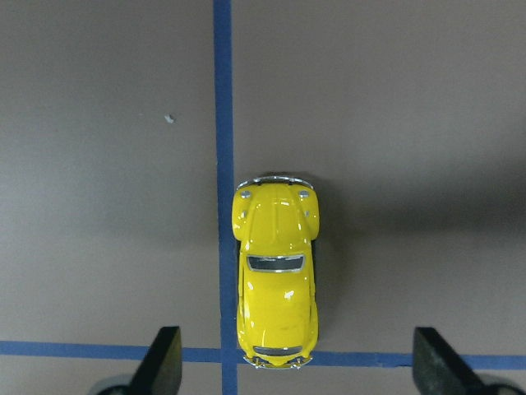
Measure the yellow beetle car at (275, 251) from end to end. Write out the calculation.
Actual span ~ 10.6 cm
Edges: (275, 175), (275, 368)
Span in pixels = 368 - 175 = 193 px
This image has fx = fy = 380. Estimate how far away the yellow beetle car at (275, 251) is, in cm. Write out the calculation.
Distance = focal length * actual span / span in pixels = 380 * 10.6 / 193 = 20.9 cm
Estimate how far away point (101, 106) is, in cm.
21.5
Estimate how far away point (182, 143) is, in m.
0.22
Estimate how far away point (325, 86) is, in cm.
20.8
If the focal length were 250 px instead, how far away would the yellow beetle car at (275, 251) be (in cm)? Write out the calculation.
Distance = focal length * actual span / span in pixels = 250 * 10.6 / 193 = 13.7 cm
